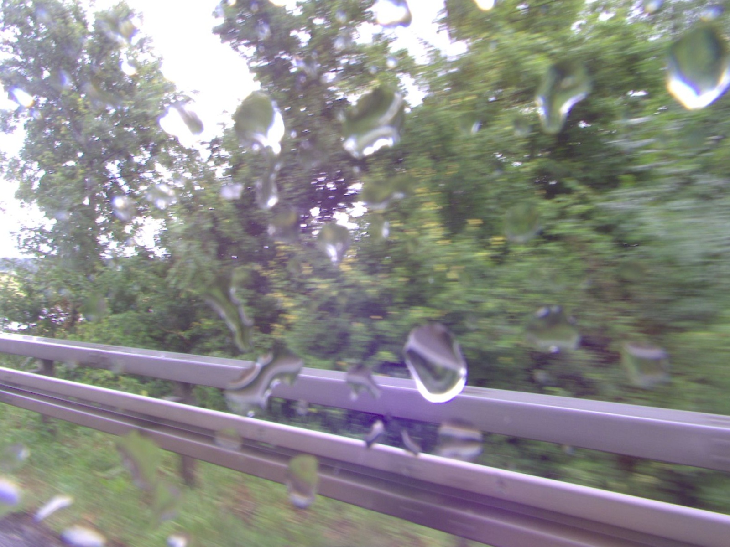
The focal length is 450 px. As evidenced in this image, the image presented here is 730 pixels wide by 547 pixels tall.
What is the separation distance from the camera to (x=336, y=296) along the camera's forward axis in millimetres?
4291

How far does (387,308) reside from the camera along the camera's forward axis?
4.50 metres

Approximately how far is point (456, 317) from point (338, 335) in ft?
4.10

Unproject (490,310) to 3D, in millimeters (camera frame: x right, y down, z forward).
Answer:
(1168, 334, 4264)

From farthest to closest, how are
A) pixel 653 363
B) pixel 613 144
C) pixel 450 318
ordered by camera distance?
pixel 450 318
pixel 613 144
pixel 653 363

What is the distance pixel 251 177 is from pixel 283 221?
35.1 inches

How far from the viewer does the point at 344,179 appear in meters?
6.77

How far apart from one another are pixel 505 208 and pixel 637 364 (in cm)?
208

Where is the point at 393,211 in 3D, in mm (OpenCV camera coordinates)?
(336, -700, 5269)

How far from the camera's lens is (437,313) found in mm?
4643

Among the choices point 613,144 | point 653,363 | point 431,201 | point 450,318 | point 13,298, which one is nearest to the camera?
point 653,363

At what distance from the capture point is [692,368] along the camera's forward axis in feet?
10.6

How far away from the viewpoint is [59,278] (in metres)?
7.17

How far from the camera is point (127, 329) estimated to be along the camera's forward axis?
6796 millimetres

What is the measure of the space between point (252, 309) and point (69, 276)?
3.35 metres

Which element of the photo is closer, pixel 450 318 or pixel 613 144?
pixel 613 144

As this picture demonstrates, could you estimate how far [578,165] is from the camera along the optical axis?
6402mm

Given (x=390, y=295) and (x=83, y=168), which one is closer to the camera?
(x=390, y=295)

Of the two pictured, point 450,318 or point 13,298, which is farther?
point 13,298

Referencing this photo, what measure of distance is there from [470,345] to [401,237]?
145 cm

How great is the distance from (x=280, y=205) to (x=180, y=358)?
2970 millimetres

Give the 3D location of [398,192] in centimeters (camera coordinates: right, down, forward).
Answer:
(39, -92, 536)

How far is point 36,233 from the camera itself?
925 cm
